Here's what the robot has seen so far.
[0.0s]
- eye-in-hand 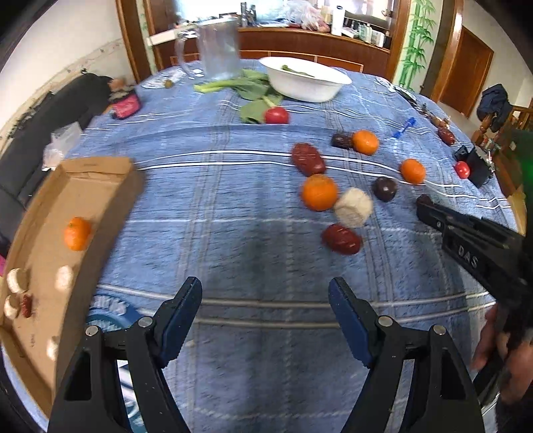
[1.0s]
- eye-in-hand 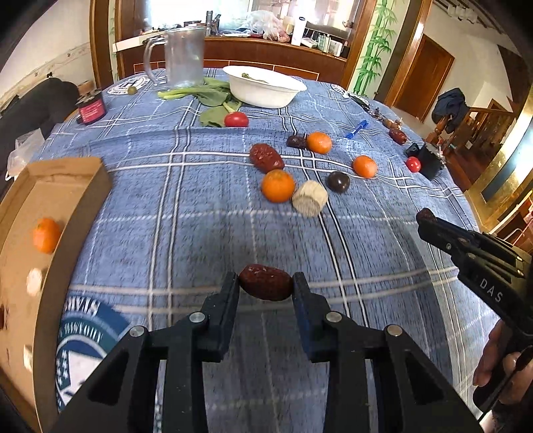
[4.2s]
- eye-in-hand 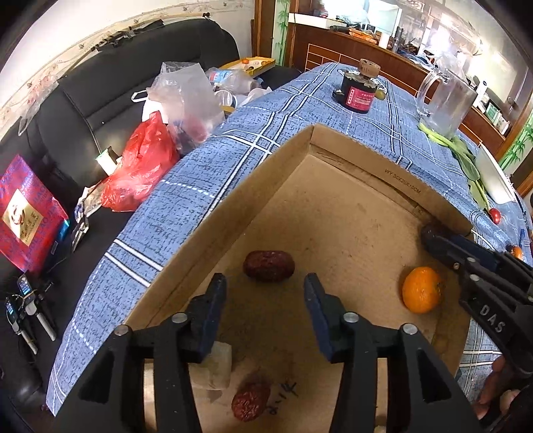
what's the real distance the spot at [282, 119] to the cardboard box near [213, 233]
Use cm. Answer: Around 17 cm
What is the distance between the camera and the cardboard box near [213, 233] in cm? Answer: Around 12 cm
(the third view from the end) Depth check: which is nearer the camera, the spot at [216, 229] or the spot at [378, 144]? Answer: The spot at [216, 229]
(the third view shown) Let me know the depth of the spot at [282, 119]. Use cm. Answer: Around 22 cm
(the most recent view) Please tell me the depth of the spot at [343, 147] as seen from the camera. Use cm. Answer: Around 17 cm
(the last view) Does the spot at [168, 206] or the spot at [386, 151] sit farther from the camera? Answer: The spot at [386, 151]
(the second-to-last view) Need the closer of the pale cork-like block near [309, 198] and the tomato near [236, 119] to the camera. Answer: The pale cork-like block
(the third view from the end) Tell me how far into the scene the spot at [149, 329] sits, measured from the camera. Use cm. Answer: Around 6 cm
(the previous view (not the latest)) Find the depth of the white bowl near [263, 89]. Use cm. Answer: Around 27 cm
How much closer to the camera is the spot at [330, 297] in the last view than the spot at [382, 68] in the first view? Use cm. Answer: 48 cm
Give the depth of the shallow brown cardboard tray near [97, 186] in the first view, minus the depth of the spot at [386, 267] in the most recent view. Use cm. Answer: 6 cm
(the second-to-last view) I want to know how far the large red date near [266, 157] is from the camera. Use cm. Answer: Around 21 cm
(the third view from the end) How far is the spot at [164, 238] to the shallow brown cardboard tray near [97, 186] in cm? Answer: Around 15 cm
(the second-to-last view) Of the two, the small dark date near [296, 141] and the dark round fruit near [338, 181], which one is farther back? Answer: The small dark date
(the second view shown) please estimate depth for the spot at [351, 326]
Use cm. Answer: Around 7 cm
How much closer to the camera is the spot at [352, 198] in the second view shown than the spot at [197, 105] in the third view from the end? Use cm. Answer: 7 cm
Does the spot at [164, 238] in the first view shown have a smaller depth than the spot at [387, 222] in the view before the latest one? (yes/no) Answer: Yes
